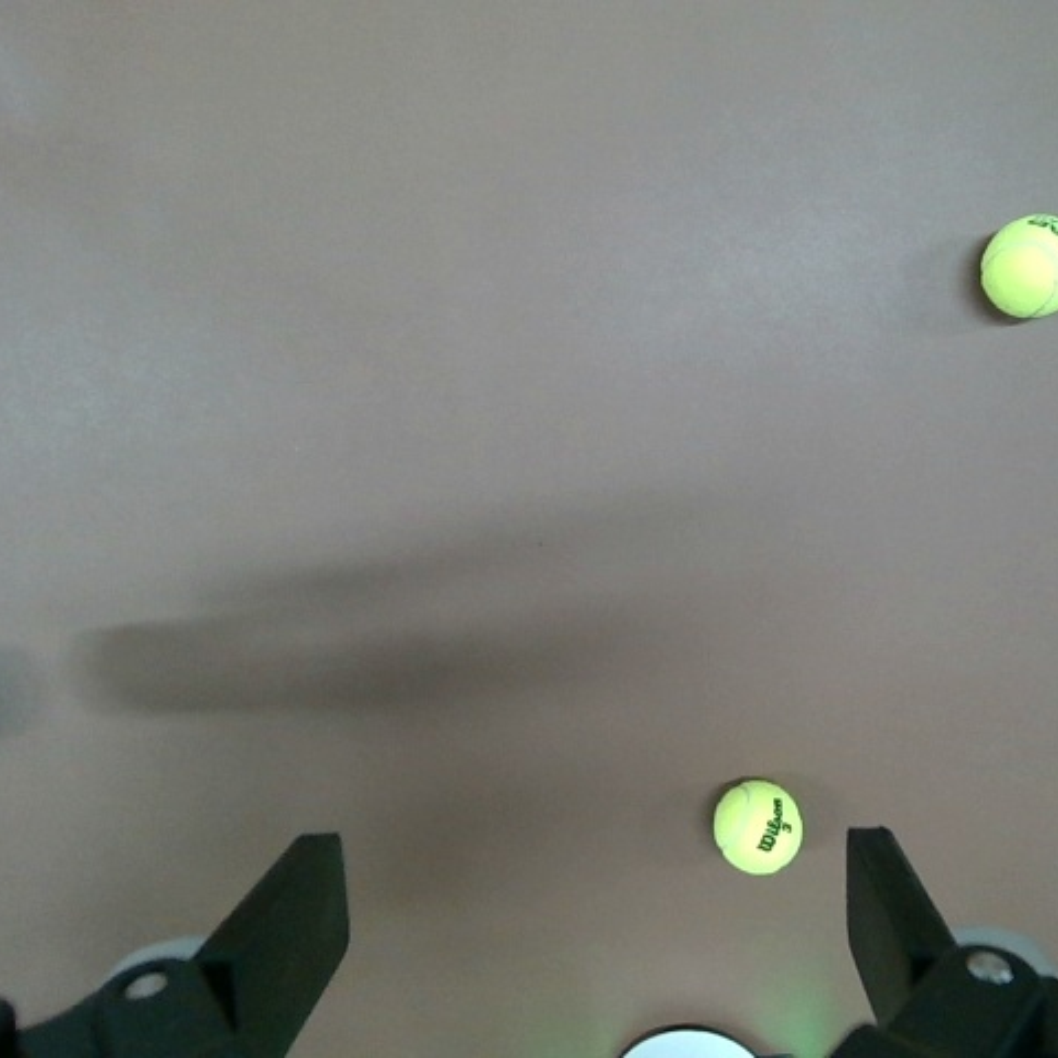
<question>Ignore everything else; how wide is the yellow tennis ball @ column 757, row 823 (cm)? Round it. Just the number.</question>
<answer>7</answer>
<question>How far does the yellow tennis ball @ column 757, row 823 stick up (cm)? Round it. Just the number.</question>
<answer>6</answer>
